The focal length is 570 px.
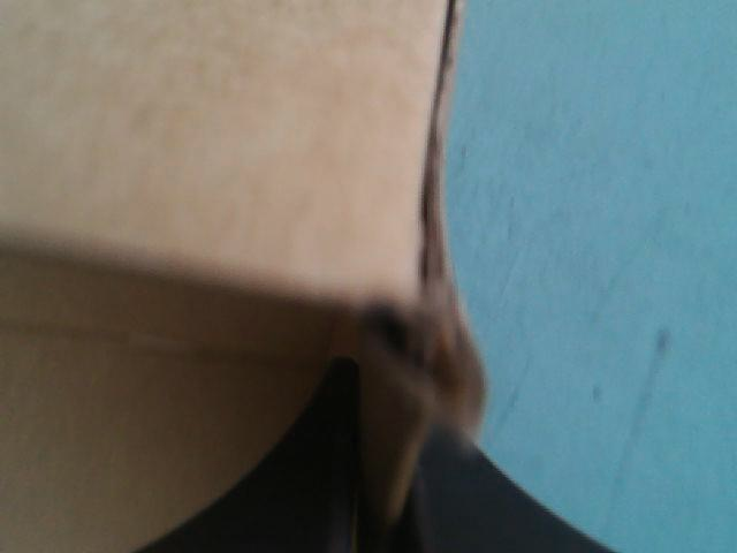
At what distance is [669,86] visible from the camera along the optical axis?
0.253 meters

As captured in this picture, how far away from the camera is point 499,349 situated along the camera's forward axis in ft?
0.776

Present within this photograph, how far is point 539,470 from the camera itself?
0.232 metres

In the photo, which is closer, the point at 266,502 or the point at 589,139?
the point at 266,502

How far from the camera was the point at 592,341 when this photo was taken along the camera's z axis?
239mm

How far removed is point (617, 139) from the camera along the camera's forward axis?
0.817 ft

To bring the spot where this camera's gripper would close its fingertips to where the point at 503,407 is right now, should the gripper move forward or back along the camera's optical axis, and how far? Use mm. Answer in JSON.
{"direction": "forward", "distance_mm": 112}

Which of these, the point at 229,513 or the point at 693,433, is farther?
the point at 693,433

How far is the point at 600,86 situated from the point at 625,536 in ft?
0.615

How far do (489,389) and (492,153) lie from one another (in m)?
0.099

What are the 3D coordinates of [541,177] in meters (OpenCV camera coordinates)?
(0.075, -0.031, 0.245)

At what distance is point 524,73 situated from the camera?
0.816ft

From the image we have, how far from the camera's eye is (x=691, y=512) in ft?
0.766

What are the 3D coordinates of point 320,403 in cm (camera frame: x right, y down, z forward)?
(-0.8, 2.6, 9.7)

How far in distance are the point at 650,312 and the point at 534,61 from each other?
0.388ft

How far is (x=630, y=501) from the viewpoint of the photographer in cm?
23.3

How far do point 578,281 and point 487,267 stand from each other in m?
0.039

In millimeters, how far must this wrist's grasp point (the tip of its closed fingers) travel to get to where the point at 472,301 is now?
123

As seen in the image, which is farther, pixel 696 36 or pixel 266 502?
pixel 696 36

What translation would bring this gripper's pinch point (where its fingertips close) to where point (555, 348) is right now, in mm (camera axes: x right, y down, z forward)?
(77, 9, 116)

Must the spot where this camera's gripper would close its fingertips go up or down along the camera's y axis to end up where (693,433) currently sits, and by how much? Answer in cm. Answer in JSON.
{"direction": "down", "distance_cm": 4.4}

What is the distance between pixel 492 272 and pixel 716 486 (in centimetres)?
12.7

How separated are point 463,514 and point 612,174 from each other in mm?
213

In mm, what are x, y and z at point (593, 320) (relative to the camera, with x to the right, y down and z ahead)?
(95, 30, 240)

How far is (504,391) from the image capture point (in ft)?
0.770
